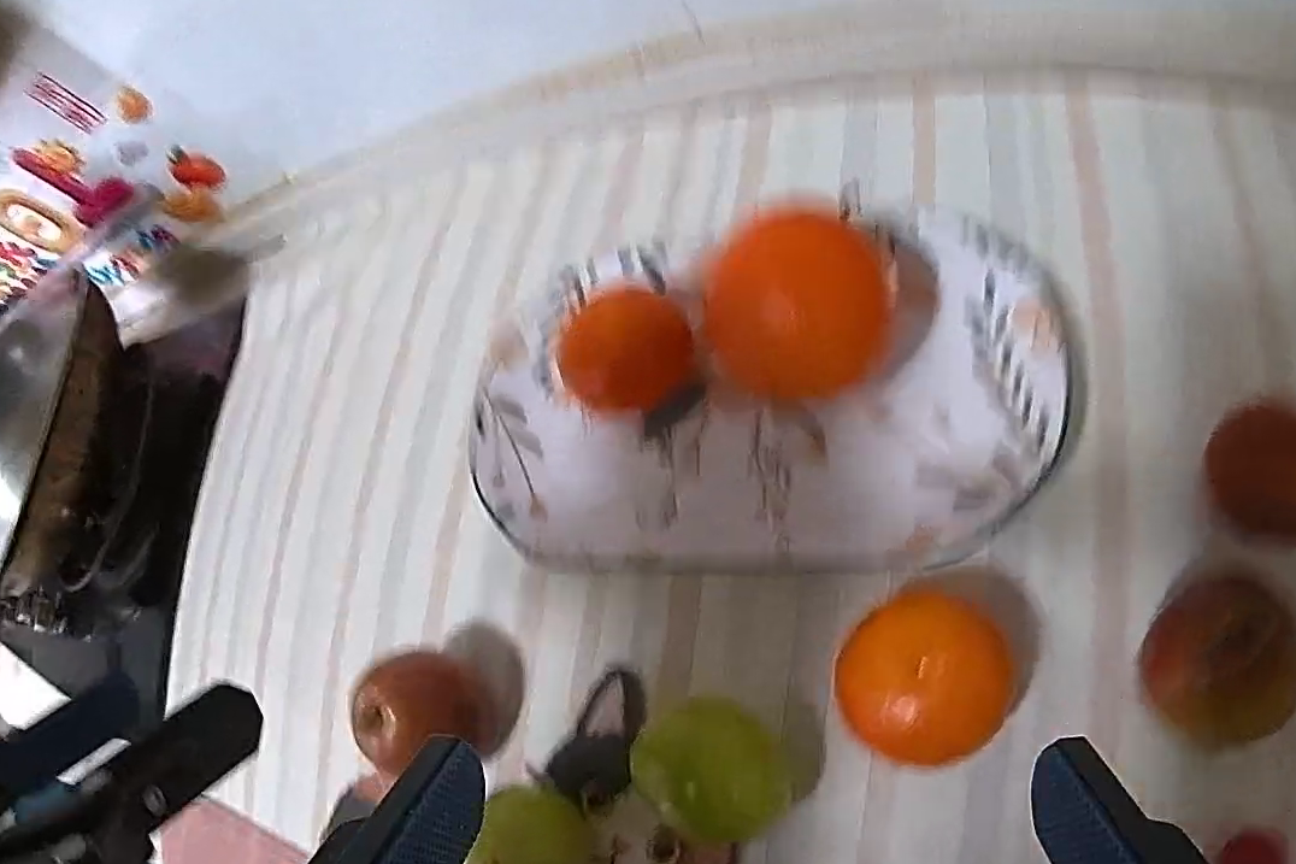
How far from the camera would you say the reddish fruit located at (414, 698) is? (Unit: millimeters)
Close to 297 millimeters.
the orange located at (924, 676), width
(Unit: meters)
Close to 0.061 meters.
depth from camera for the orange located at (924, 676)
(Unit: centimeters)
About 24.0 centimeters.
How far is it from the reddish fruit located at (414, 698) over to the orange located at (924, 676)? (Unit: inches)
About 8.4 inches, straight-line.
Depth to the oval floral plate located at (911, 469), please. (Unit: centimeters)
Looks like 29.8 centimeters.
